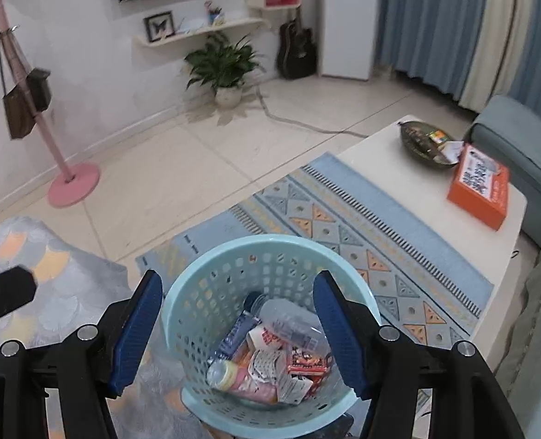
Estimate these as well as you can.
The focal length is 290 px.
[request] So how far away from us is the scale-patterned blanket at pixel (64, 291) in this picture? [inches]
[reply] About 9.6 in
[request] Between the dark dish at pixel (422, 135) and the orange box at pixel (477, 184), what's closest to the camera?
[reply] The orange box
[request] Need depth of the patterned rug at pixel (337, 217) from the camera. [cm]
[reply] About 76.5 cm
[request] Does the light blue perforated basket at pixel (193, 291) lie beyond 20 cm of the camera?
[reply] Yes
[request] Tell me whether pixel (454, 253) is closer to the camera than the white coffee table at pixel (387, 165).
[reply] Yes
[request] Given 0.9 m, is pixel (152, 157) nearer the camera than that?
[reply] No
